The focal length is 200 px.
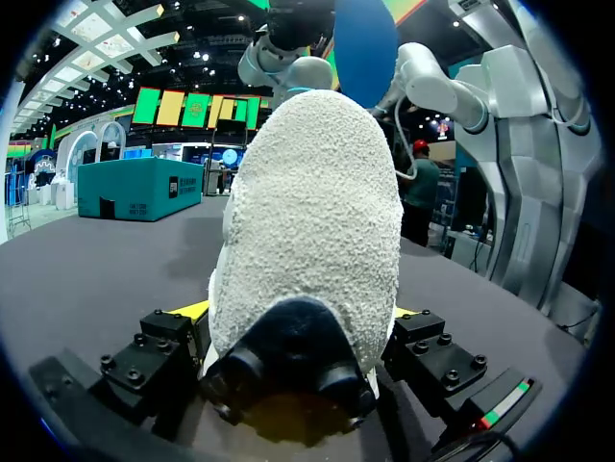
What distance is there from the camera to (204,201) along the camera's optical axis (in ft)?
2.409

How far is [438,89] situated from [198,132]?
569.6 cm

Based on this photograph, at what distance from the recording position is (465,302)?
170mm

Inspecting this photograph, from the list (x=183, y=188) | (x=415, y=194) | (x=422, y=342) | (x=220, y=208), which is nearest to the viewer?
(x=422, y=342)

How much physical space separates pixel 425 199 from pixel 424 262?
2.251 meters

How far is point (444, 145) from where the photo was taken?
3.255 m

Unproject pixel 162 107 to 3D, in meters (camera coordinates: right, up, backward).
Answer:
(-3.691, 3.291, -3.766)

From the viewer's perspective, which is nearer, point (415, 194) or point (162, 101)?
point (415, 194)

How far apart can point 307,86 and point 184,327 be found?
424mm

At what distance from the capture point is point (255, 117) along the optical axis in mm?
4709

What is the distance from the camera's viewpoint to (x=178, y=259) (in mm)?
217

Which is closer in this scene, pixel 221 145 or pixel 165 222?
pixel 165 222

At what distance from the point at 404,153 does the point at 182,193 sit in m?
2.856

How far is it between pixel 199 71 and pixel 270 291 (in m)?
6.250

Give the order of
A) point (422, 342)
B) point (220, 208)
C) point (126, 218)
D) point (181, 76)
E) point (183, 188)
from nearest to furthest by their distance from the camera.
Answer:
point (422, 342)
point (126, 218)
point (183, 188)
point (220, 208)
point (181, 76)

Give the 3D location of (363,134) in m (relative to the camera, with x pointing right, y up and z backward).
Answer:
(0.021, 0.032, -0.060)

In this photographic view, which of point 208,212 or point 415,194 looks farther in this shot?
point 415,194

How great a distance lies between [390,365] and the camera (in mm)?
69

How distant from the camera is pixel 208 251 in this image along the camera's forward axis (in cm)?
25.7

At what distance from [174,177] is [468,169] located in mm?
1536

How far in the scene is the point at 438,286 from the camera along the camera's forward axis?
0.216m

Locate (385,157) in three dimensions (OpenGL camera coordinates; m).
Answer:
(0.029, 0.025, -0.062)

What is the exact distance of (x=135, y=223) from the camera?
1.061 feet
